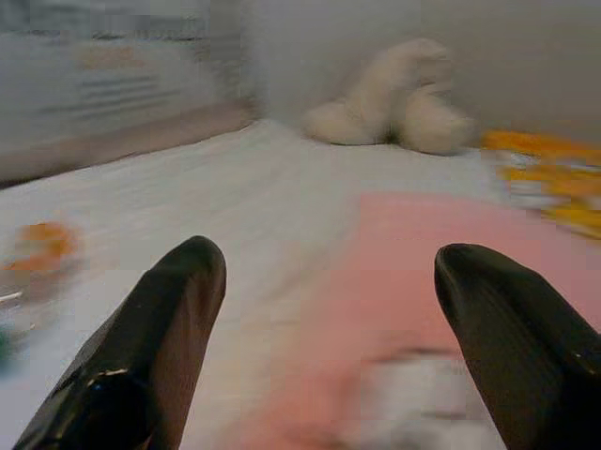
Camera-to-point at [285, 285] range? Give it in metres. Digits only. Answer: 0.439
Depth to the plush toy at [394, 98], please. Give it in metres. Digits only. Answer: 1.005
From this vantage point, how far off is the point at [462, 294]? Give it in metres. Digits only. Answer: 0.089
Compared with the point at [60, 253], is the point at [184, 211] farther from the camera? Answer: yep
